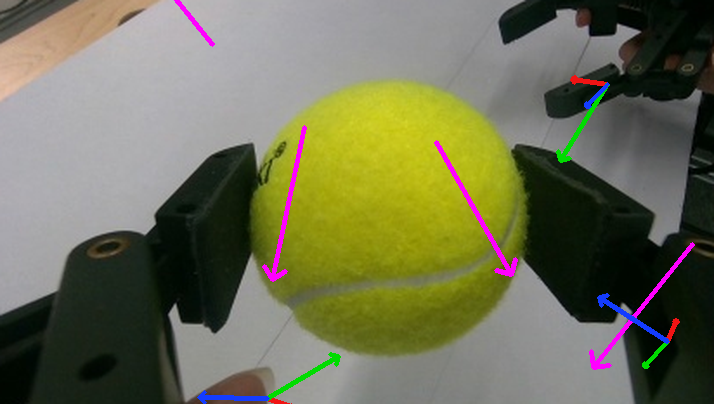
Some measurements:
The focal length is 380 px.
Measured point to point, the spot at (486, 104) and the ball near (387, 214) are twenty-eight centimetres apart.
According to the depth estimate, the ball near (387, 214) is eight centimetres from the camera.
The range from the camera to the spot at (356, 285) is eight centimetres.
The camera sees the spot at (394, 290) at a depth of eight centimetres.
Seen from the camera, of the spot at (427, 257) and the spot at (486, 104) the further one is the spot at (486, 104).
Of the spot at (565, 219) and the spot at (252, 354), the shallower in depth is the spot at (565, 219).
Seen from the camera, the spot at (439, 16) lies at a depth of thirty-nine centimetres.
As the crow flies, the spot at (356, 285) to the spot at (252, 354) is sixteen centimetres.
